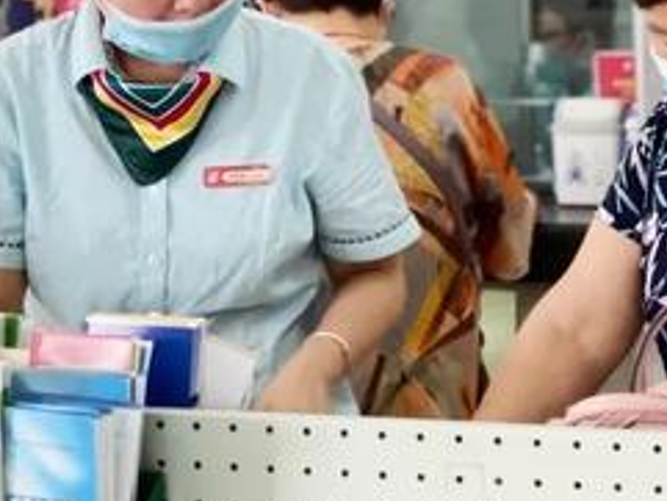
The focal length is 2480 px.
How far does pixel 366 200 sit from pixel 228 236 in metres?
0.19

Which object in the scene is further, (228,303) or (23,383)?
(228,303)

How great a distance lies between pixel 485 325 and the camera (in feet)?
16.9

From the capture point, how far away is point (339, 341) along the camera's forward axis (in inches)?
114

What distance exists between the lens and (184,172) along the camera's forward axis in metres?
2.86

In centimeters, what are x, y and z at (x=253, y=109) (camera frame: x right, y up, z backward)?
(-9, 16, -289)

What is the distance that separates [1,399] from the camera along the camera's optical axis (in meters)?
2.22

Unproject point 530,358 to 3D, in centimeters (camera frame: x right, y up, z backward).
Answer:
(21, -12, -268)

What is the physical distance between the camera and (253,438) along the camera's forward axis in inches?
88.6

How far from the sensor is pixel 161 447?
2.28 m

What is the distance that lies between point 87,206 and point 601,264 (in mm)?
610

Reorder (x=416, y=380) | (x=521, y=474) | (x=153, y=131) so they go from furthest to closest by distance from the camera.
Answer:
1. (x=416, y=380)
2. (x=153, y=131)
3. (x=521, y=474)

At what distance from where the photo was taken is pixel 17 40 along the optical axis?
2926 millimetres

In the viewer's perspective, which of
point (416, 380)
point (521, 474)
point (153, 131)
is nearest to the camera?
point (521, 474)

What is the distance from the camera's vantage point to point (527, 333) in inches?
106

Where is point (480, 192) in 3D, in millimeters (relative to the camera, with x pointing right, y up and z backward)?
(247, 98, -4187)

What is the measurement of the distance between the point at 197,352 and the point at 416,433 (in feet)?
0.87

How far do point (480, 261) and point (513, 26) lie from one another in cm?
203

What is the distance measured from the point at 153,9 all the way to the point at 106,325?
22.9 inches

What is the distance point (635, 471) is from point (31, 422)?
53 centimetres

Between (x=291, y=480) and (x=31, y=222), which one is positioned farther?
(x=31, y=222)

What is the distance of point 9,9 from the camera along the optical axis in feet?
17.0

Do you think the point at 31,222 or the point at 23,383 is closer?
the point at 23,383
